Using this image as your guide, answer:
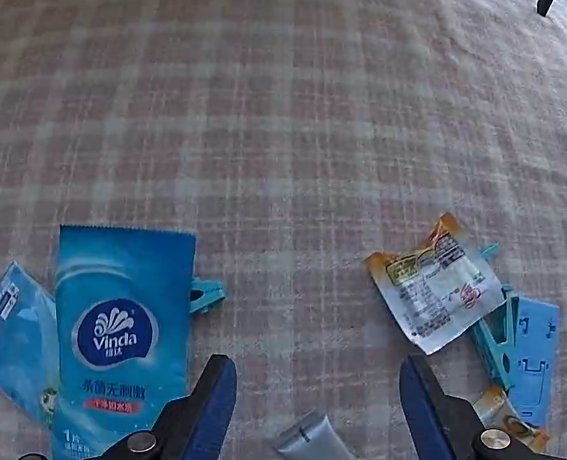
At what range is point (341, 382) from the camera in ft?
0.593

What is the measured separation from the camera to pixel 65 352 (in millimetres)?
153

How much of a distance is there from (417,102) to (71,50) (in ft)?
0.763

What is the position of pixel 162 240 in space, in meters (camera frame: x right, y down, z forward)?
(-0.054, 0.004, 0.173)

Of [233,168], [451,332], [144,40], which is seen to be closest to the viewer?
[451,332]

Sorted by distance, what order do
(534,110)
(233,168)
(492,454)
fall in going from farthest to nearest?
(534,110), (233,168), (492,454)

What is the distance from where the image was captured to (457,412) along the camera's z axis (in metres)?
0.080

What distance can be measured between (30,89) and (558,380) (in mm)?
383

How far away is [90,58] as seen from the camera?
0.219 metres

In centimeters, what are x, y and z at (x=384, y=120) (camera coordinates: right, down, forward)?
(6.1, -6.8, 23.4)

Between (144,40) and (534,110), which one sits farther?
(534,110)

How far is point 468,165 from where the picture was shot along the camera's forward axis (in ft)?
0.770

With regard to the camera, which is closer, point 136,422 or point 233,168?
point 136,422

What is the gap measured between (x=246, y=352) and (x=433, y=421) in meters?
0.113

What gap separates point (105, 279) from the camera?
163 millimetres

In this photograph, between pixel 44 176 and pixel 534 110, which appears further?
pixel 534 110

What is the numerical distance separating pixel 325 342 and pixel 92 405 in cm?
11.4

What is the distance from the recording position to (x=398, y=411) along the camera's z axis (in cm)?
18.0

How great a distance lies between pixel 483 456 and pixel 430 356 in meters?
0.134

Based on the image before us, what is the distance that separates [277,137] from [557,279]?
7.99 inches

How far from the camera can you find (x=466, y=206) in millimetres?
224

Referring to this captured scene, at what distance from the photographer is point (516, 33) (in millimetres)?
302

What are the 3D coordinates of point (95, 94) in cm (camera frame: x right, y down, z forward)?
(-11.3, -8.2, 21.1)
